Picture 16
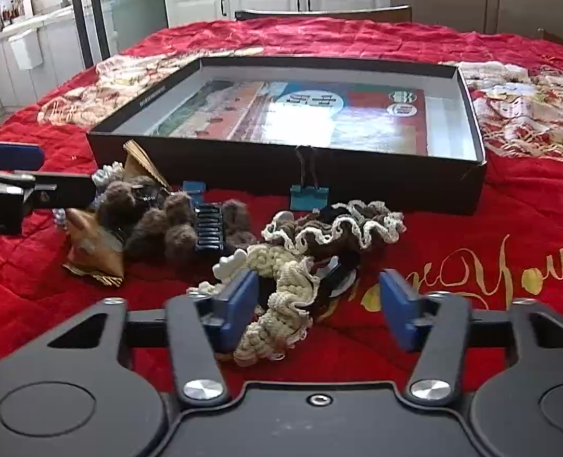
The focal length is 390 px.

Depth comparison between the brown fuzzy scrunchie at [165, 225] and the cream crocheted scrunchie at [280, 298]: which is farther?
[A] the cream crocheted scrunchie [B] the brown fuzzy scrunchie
[B] the brown fuzzy scrunchie
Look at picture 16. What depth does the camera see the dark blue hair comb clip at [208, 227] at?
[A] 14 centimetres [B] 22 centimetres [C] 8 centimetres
[B] 22 centimetres
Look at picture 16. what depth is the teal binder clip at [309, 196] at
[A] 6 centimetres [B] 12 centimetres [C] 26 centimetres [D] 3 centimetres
[C] 26 centimetres
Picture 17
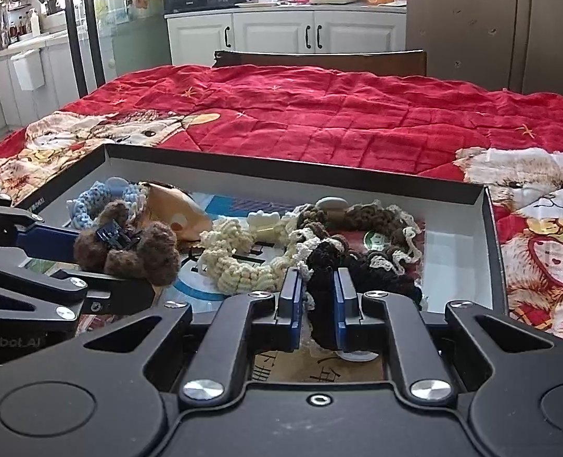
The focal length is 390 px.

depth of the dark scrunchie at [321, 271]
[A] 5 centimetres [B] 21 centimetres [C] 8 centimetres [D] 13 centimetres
[D] 13 centimetres
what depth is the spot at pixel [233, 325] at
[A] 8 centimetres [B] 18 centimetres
[A] 8 centimetres
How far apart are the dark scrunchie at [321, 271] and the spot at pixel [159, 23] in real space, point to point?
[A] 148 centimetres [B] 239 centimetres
[B] 239 centimetres
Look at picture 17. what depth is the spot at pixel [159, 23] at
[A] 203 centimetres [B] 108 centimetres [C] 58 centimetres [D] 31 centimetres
[A] 203 centimetres
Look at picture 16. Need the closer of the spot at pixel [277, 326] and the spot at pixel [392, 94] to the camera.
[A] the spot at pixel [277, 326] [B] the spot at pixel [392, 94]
[A] the spot at pixel [277, 326]
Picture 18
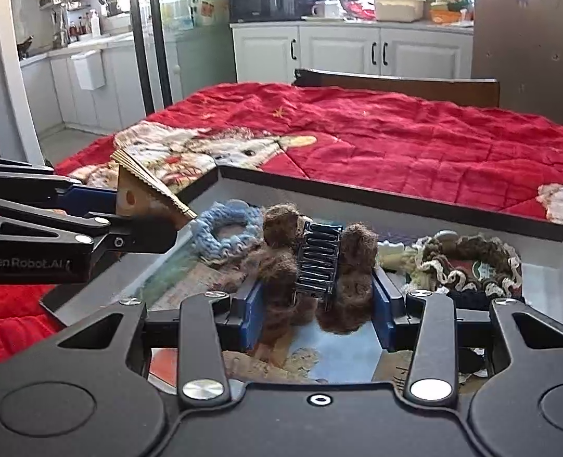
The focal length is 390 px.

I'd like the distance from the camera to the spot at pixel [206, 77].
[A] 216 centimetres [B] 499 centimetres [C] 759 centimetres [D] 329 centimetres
[A] 216 centimetres
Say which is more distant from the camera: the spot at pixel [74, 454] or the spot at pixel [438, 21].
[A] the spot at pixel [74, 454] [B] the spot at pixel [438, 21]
[B] the spot at pixel [438, 21]
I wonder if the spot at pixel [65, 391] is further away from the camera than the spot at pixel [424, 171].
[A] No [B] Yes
[A] No
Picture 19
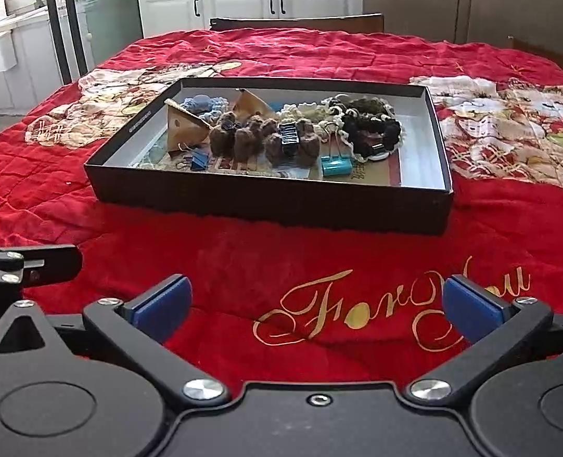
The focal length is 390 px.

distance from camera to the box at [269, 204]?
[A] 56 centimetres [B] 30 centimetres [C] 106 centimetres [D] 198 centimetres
[B] 30 centimetres
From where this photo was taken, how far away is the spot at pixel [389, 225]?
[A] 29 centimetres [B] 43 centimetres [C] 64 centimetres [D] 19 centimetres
[A] 29 centimetres
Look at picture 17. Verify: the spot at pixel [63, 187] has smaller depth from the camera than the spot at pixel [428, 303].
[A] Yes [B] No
[B] No
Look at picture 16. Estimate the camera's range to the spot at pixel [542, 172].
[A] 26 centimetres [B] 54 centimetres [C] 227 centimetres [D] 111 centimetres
[A] 26 centimetres
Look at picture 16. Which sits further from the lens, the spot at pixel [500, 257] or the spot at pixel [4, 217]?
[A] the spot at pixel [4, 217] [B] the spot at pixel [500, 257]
[B] the spot at pixel [500, 257]
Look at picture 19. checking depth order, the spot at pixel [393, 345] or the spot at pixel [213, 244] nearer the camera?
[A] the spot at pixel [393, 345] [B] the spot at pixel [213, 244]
[A] the spot at pixel [393, 345]
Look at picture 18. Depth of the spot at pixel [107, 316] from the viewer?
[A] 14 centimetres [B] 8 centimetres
[B] 8 centimetres
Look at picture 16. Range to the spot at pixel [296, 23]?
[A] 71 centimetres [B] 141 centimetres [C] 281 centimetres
[A] 71 centimetres
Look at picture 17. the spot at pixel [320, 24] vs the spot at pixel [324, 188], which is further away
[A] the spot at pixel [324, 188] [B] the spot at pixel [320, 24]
[B] the spot at pixel [320, 24]
